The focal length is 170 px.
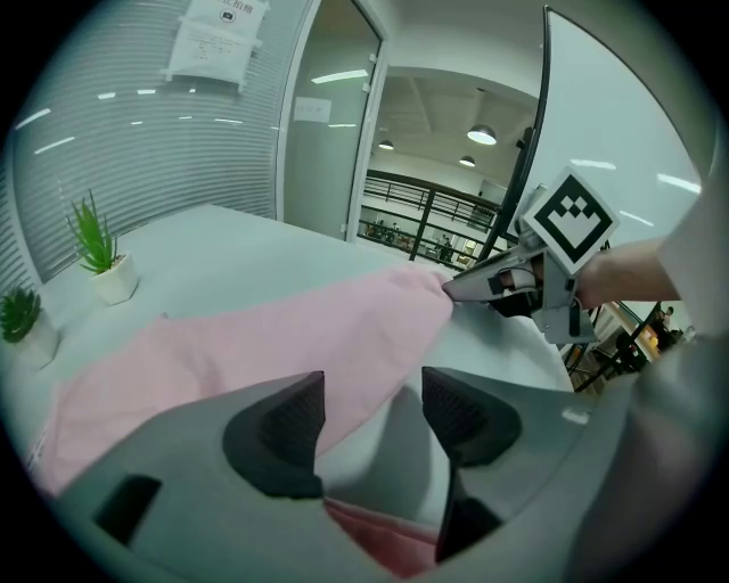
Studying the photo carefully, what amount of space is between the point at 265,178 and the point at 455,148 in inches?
181.20

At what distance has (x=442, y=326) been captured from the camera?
172 mm

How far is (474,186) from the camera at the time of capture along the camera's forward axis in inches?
143.85

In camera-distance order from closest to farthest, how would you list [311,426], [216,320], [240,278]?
[311,426], [216,320], [240,278]

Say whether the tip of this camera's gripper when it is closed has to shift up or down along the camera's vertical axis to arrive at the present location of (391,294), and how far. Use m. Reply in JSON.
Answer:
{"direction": "up", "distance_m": 0.046}

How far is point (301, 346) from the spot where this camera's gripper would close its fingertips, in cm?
6.4

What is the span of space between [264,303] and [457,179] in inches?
198.90

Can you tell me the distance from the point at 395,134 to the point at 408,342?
505.3 centimetres

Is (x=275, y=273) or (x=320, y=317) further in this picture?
(x=275, y=273)

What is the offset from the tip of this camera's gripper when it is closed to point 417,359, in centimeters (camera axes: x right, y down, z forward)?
(3.1, 0.6, 2.4)

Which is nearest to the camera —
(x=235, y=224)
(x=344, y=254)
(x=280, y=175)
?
(x=344, y=254)

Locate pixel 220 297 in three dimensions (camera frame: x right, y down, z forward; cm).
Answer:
(-15.4, 1.0, 14.4)

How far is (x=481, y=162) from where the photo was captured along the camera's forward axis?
129.49 inches

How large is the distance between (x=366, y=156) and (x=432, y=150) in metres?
3.30

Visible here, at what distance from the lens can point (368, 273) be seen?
23.2 centimetres

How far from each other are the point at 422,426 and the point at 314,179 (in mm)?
1523

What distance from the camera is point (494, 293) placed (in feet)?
0.49

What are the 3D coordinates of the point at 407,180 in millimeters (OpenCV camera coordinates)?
(380, -1099, 1568)

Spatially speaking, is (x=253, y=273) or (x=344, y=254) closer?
(x=253, y=273)

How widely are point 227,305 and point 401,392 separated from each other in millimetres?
173

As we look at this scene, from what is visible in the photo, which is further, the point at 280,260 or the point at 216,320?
the point at 280,260

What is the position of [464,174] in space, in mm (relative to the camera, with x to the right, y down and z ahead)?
(2382, -2870, 3566)

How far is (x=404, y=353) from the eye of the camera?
0.449ft

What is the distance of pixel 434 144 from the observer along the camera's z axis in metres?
3.29

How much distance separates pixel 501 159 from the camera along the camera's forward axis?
3094 mm

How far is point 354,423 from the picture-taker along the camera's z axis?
88 mm

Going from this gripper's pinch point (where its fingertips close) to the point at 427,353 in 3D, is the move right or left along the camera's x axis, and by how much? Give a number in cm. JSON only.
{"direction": "right", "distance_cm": 4.2}
